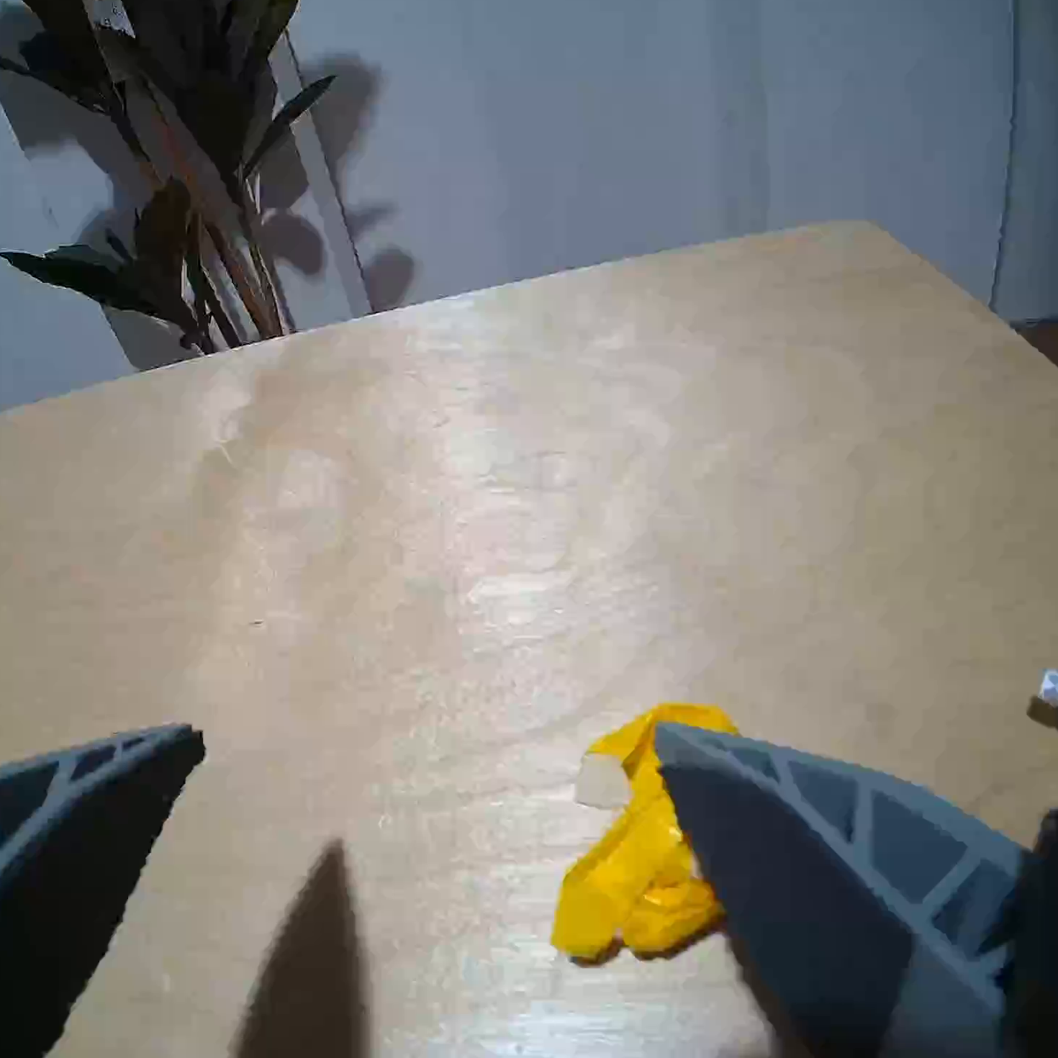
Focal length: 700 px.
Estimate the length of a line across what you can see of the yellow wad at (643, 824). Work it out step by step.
Physical size ≈ 4.7 cm
Edges: (635, 955), (652, 707)
Size in pixels = √((652 − 635)² + (955 − 707)²) = 249 px
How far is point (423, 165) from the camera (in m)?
1.357
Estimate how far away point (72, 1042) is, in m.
0.132
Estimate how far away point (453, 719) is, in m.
0.174
